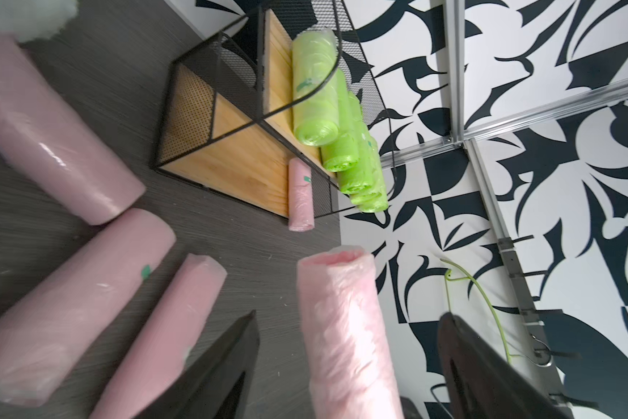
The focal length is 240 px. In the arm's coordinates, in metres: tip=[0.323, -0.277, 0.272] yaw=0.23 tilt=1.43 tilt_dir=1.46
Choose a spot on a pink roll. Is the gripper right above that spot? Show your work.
Pink roll: at (353, 388)
Spot straight below the gripper: (44, 369)
Error right in the image ≈ 0.063 m
Error up in the image ≈ -0.011 m
Image right, in the arm's axes = (cos(yaw), sin(yaw)) = (cos(0.23), sin(0.23)) = (0.974, 0.228)
Image up, in the arm's axes = (-sin(yaw), cos(yaw)) = (-0.228, 0.974)
Move = error right × image right + error up × image up = 0.063 × (0.974, 0.228) + (-0.011) × (-0.228, 0.974) = (0.064, 0.004) m
New position = tip + move = (0.323, -0.277) + (0.064, 0.004) = (0.387, -0.273) m
Distance to move = √(0.064² + 0.004²) = 0.064 m
Lined up (within 0.02 m)? 0.064 ≥ 0.02, so no
